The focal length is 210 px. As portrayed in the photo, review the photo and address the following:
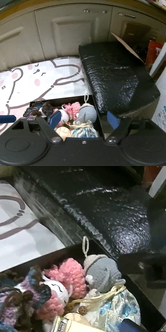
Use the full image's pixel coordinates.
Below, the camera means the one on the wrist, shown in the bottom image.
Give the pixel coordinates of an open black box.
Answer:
[30, 262]

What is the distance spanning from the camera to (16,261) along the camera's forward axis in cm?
30.4

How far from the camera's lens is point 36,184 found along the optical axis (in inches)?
13.66

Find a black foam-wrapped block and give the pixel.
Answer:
(85, 195)

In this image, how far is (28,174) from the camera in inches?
13.81

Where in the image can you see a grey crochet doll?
(103, 273)

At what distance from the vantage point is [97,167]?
1.444 ft

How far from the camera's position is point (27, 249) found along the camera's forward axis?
12.87 inches

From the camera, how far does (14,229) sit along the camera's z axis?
13.65 inches

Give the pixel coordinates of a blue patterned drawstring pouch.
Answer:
(119, 306)
